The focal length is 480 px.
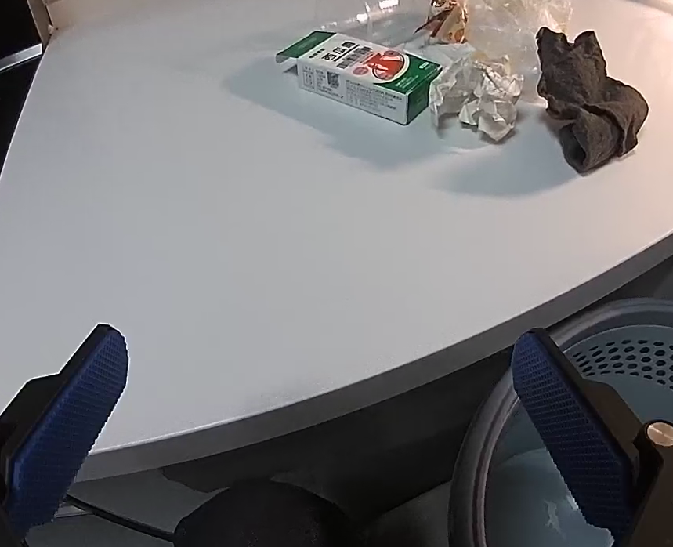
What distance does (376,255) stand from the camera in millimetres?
249

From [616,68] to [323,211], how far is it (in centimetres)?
31.7

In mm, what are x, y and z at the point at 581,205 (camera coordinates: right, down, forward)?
(148, -36, 260)

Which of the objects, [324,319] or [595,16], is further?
[595,16]

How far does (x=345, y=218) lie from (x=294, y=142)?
79 millimetres

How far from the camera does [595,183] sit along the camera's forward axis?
0.270 metres

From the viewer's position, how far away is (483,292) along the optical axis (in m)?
0.230

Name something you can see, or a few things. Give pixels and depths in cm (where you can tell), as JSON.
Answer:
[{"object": "dark rag", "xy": [591, 110], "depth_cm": 26.0}, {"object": "small wrapper", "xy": [448, 20], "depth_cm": 33.5}, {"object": "crumpled clear bag", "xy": [521, 1]}, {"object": "white counter", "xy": [204, 236], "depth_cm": 26.3}, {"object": "clear plastic cup", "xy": [370, 6]}]

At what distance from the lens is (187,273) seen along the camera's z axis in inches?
9.75

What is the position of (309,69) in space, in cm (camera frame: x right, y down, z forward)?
(-2.0, -15.1, 33.3)

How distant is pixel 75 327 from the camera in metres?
0.228

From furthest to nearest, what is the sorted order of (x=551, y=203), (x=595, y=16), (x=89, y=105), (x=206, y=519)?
(x=595, y=16) → (x=89, y=105) → (x=206, y=519) → (x=551, y=203)

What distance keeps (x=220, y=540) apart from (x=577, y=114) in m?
0.352

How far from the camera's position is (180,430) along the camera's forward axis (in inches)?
7.69

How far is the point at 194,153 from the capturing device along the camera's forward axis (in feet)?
1.020

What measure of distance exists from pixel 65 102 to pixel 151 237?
22.5 centimetres

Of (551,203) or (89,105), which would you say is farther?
(89,105)

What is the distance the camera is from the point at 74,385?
0.085 metres
